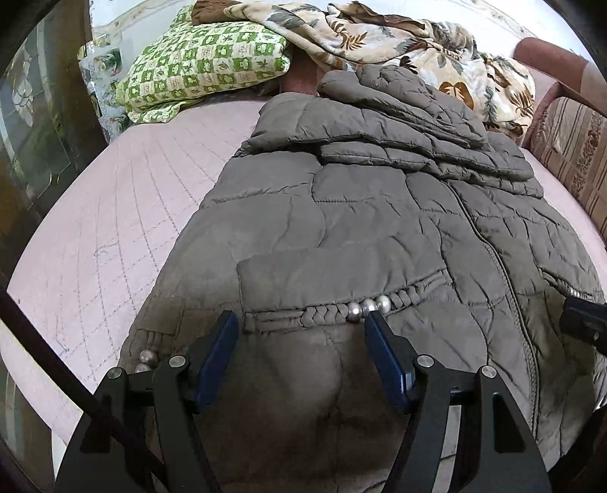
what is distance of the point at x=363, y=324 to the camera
12.3 cm
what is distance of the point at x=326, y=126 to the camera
22.1 cm
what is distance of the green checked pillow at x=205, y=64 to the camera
37.6 cm
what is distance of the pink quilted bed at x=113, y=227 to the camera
22.0 cm
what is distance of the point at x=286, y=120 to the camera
23.6 cm
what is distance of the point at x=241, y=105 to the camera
47.8 cm
